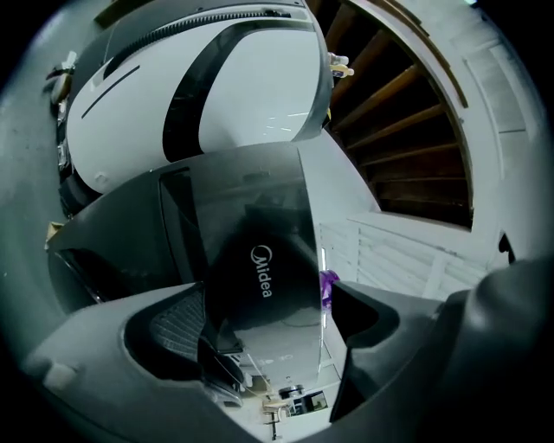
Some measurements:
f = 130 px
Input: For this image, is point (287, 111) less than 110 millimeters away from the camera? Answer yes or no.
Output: No
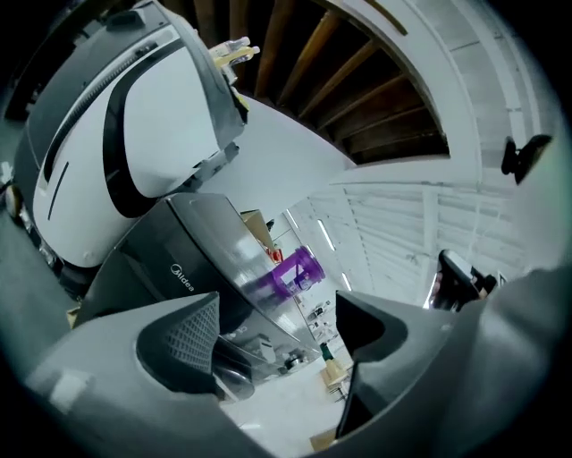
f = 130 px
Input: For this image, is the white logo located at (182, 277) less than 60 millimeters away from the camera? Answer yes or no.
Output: No
